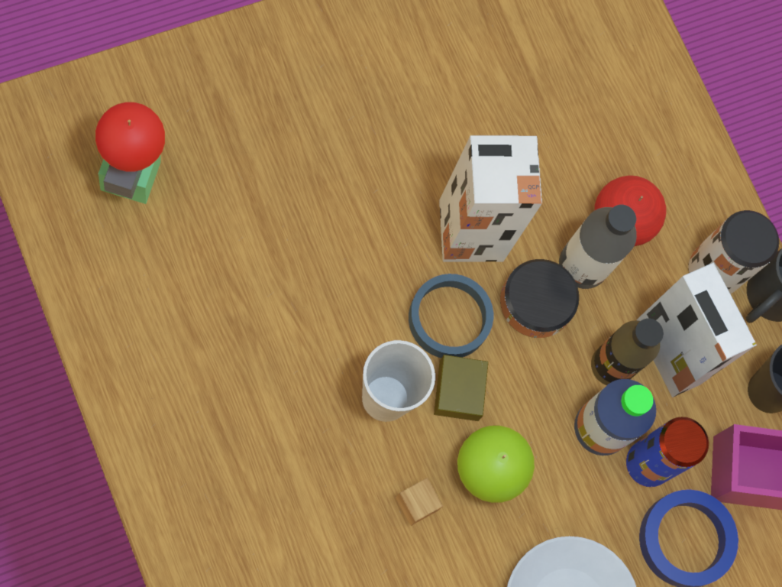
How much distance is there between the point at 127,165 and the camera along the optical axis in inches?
64.31

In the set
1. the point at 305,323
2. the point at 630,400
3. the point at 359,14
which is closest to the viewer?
the point at 630,400

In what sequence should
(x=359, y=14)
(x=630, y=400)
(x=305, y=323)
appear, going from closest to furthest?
(x=630, y=400) → (x=305, y=323) → (x=359, y=14)

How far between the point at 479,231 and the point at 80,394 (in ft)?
1.519

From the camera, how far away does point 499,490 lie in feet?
5.422

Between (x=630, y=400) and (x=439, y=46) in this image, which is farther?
(x=439, y=46)

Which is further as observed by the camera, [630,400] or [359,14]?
[359,14]

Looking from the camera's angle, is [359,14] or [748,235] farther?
[359,14]

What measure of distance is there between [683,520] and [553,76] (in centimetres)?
54.1

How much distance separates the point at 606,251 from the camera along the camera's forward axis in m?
1.681

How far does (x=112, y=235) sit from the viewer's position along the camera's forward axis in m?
1.740

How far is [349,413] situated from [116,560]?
76.9 cm

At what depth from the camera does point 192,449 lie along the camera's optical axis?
5.529 feet

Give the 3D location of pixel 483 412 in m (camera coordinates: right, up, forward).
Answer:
(0.100, -0.129, 1.709)

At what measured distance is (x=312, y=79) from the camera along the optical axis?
5.987ft

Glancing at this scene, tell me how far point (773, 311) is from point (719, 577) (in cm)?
31.1

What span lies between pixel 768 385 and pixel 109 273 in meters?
0.731

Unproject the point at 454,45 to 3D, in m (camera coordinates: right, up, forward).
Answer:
(0.076, 0.294, 1.861)

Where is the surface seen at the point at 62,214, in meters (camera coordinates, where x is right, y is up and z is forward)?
(-0.364, 0.088, 1.739)

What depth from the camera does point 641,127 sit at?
1863 mm

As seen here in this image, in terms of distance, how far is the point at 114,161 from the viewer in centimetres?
163.2

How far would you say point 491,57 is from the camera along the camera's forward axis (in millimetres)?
1863

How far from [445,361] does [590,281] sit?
0.194m
